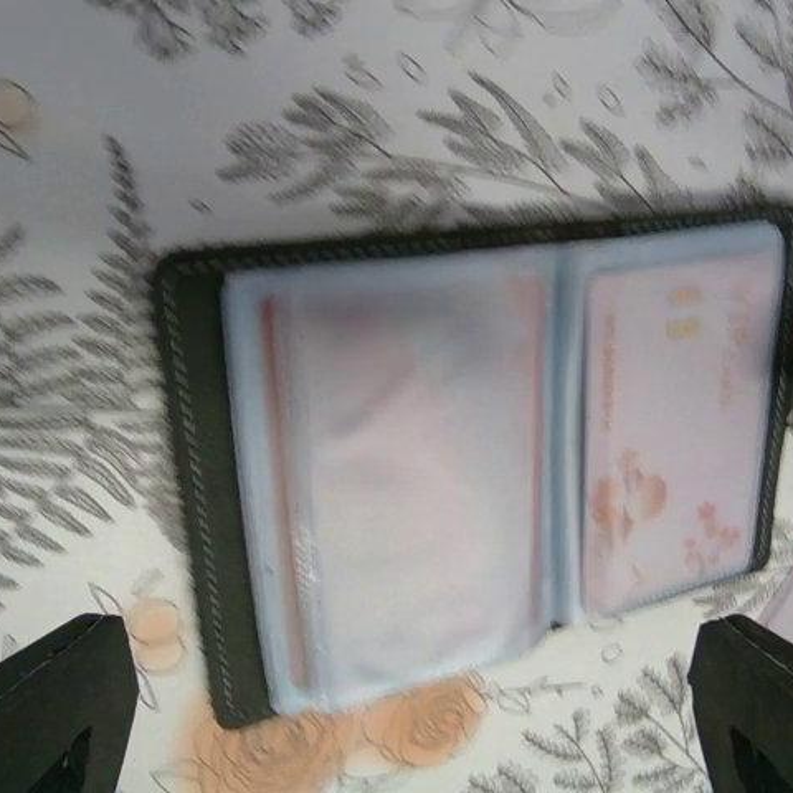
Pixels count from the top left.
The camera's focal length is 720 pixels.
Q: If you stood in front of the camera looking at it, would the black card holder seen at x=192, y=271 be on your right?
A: yes
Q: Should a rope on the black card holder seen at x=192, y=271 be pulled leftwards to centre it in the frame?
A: no
